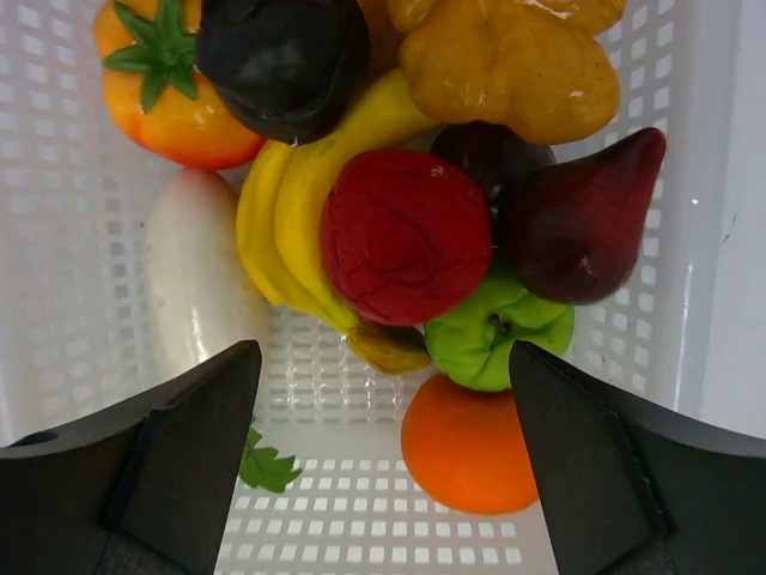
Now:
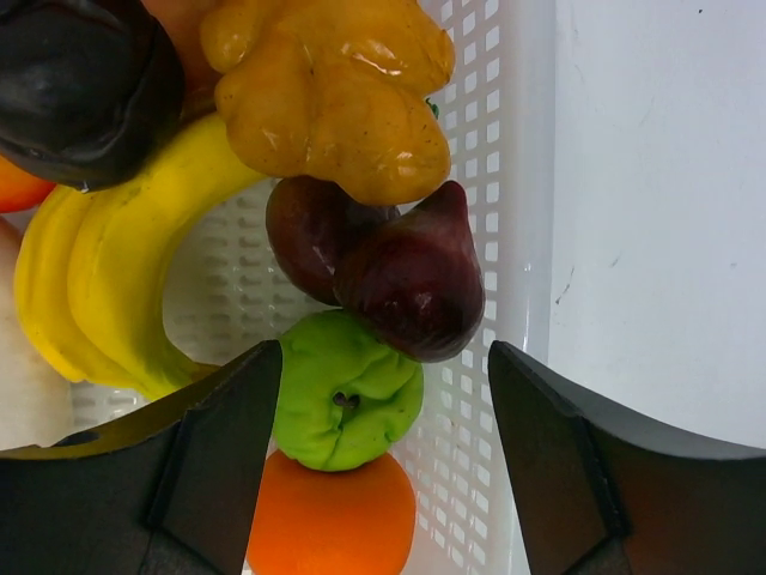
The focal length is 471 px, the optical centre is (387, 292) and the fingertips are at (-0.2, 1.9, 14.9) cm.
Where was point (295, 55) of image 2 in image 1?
[471, 10]
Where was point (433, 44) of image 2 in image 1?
out of view
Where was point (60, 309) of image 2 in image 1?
[269, 244]
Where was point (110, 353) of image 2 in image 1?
[304, 282]
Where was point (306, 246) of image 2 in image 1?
[471, 187]
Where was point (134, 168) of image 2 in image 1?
[334, 124]
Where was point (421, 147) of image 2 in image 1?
[593, 85]
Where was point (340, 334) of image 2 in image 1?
[498, 265]
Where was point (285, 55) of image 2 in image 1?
[463, 11]
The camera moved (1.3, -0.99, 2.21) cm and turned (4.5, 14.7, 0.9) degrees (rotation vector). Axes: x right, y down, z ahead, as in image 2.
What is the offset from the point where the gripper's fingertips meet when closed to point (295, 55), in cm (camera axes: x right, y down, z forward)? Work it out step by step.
Same point in image 1: (471, 10)
Lens distortion: small
Without the rotation = (471, 10) rotated by (-4.5, -14.7, -0.9) degrees = (344, 61)
Shift in x = 344 - 295 = 49 px
Pixels from centre = 344 - 387 = -43 px
Depth = (focal length × move right - pixels from centre × move ahead) / shift = (471 × 1.3 - (-43) × 2.21) / 49 = (612.3 - (-95.03)) / 49 = 707.33 / 49 = 14.4 cm
Right of the camera = (x - centre x) × depth / focal length = (295 - 387) × 14.4 / 471 = -2.8 cm
Down from the camera = (y - centre y) × depth / focal length = (55 - 292) × 14.4 / 471 = -7.2 cm
From the fingertips = (right, down, depth) - fingertips = (-2.8, -7.2, 14.4) - (-0.2, 1.9, 14.9) = (-2.6, -9.1, -0.5) cm
Would the fingertips close on that exact spot? no
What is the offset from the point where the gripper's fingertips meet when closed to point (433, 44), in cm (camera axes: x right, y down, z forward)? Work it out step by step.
Same point in image 1: out of view, so can't triangulate
Estimated depth ≈ 13.7 cm
Right of the camera = (x - centre x) × depth / focal length = (433 - 387) × 13.7 / 471 = 1.3 cm
Down from the camera = (y - centre y) × depth / focal length = (44 - 292) × 13.7 / 471 = -7.2 cm
From the fingertips = (right, down, depth) - fingertips = (1.3, -7.2, 13.7) - (-0.2, 1.9, 14.9) = (1.5, -9.1, -1.2) cm
Would the fingertips close on that exact spot? no
